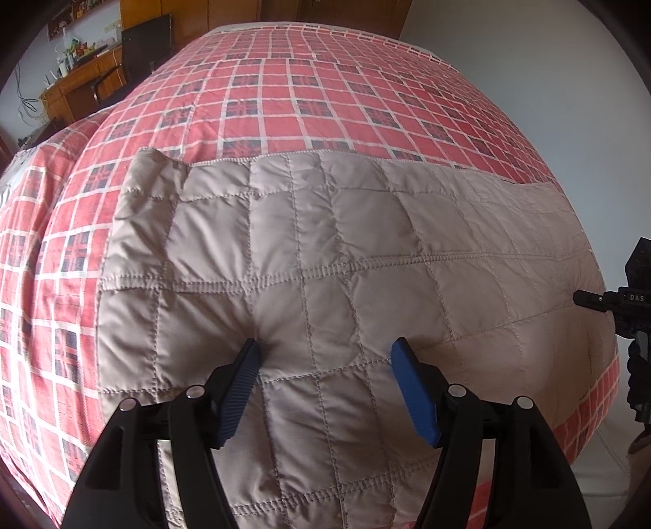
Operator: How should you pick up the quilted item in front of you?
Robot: Pinch a fold of the soft fabric gently near an edge and lift slowly, without catching the cover underneath.
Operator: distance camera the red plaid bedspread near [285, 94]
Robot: 27.5 centimeters
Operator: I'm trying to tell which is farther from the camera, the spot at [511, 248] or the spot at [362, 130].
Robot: The spot at [362, 130]
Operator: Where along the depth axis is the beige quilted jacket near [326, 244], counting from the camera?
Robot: 13.9 centimeters
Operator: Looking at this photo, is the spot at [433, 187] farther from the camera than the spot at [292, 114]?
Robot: No
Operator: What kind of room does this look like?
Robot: A bedroom
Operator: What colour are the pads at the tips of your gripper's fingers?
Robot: The pads at the tips are blue.
